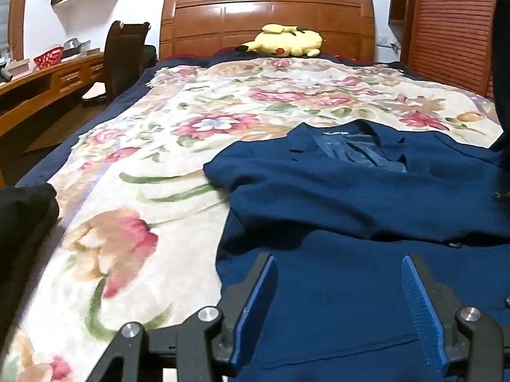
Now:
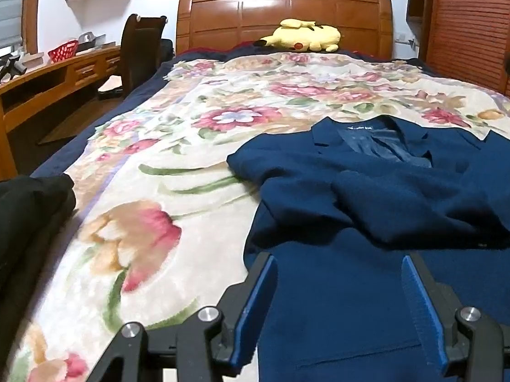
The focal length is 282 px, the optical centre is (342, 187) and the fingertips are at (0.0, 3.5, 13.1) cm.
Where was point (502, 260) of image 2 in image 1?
[476, 262]
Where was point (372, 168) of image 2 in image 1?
[346, 173]
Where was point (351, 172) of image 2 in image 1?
[324, 178]
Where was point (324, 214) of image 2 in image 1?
[290, 219]
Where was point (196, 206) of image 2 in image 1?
[172, 214]
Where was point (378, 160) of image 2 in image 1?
[352, 165]
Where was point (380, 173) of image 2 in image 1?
[353, 178]
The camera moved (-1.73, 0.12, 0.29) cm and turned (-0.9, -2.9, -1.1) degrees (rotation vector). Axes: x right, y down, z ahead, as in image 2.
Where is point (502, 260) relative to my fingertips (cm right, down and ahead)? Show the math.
In image 1: (476, 262)
Lens distortion: too large to triangulate
Estimated depth ≈ 24.3 cm
Right of the camera ≈ 16.1 cm
Down from the camera ≈ 7.4 cm
Offset = (right, down, depth) - fingertips = (16.1, 7.4, 24.3) - (0.0, 3.5, 13.1) = (16.1, 3.9, 11.2) cm
Between the fingers? no
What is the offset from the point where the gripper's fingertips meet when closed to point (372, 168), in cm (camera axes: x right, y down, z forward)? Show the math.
In image 1: (346, 173)
Lens distortion: too large to triangulate
Estimated depth ≈ 36.8 cm
Right of the camera ≈ 4.1 cm
Down from the camera ≈ -2.5 cm
Offset = (right, down, depth) - fingertips = (4.1, -2.5, 36.8) - (0.0, 3.5, 13.1) = (4.1, -6.0, 23.7) cm
Between the fingers? no
